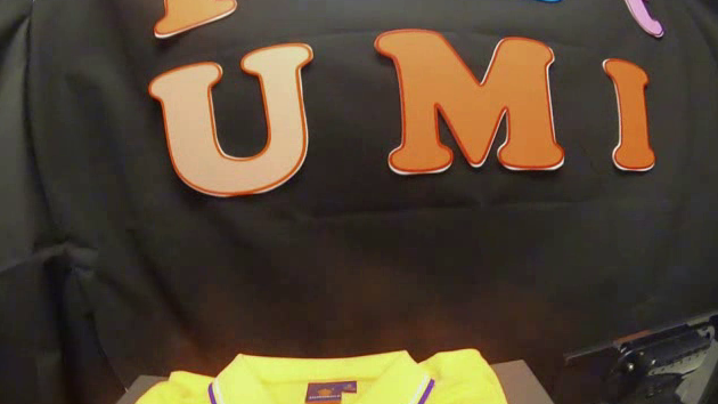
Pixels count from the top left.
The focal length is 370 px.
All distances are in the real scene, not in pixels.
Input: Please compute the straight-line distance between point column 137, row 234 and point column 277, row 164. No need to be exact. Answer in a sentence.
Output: A straight line from point column 137, row 234 to point column 277, row 164 would be 368 mm long.
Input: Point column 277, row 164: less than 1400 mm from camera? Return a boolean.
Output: true
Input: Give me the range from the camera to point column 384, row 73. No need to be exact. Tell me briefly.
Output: The camera depth at point column 384, row 73 is 645 mm.
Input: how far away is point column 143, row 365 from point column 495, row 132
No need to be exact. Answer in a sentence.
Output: Point column 495, row 132 and point column 143, row 365 sit about 1021 mm from each other.
